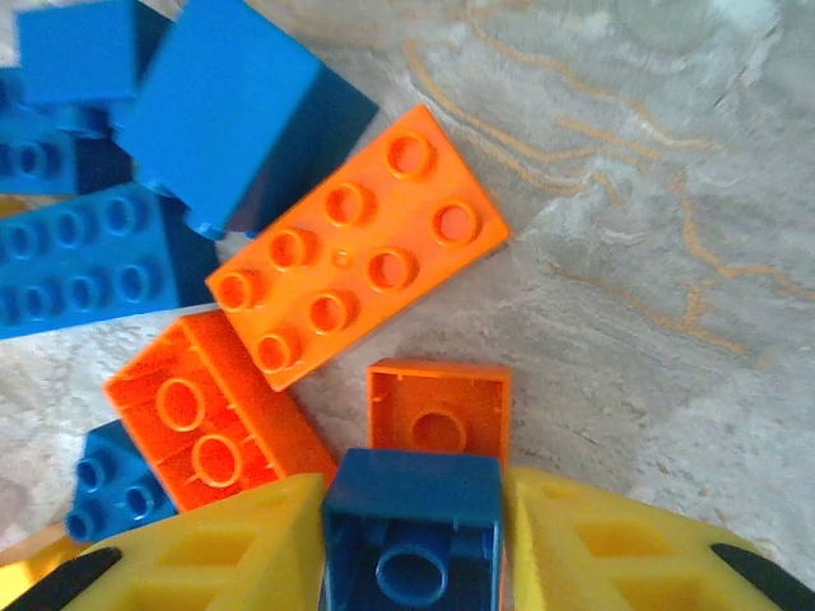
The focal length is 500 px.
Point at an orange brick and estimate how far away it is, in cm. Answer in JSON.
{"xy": [403, 217], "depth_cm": 10.0}
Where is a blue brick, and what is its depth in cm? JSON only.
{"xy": [411, 518], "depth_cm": 8.6}
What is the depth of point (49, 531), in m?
0.144
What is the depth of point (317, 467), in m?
0.122
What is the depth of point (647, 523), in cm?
6.9
